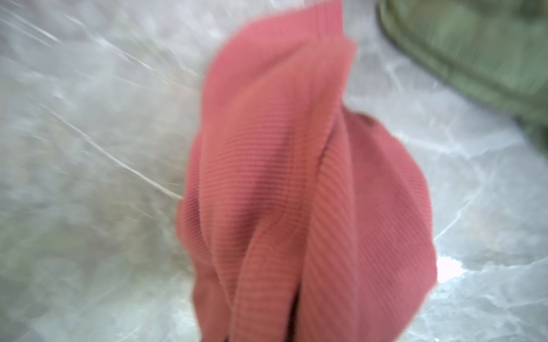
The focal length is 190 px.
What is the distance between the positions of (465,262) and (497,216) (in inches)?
1.52

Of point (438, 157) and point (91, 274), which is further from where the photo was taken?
point (91, 274)

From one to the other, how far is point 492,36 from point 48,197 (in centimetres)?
40.1

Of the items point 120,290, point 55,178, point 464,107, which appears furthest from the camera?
point 55,178

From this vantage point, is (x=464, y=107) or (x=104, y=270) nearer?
(x=464, y=107)

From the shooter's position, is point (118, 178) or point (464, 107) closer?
point (464, 107)

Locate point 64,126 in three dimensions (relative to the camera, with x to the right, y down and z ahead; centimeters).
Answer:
(-22.9, -4.4, 21.1)

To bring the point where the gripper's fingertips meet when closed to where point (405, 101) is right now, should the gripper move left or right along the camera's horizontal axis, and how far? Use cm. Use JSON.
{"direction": "right", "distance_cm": 10.7}

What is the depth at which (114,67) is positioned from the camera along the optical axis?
204mm

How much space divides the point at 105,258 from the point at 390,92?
301 millimetres

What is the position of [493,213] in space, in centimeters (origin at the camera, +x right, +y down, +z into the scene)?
(16.1, 3.0, 14.0)

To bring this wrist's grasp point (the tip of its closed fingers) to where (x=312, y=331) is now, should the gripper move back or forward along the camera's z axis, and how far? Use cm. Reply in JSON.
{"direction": "back", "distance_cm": 3.9}

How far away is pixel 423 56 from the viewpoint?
0.144m

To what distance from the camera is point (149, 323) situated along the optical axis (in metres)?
0.180

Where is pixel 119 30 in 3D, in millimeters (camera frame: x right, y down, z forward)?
(-165, -140, 206)

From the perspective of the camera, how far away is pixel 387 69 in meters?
0.158

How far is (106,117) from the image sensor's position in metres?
0.202

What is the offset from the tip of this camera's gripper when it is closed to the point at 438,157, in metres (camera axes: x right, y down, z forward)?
(0.129, -0.059, 0.054)

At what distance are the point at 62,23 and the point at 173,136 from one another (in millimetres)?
195

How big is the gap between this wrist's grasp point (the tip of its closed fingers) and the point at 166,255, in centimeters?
13.4

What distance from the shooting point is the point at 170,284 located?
178 mm

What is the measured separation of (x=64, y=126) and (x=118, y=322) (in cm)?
20.1

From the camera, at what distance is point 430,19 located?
5.04 inches

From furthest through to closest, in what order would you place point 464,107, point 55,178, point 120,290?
point 55,178 → point 120,290 → point 464,107

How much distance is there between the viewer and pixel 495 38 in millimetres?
114

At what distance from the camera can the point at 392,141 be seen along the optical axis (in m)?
0.147

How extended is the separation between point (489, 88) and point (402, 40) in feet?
0.215
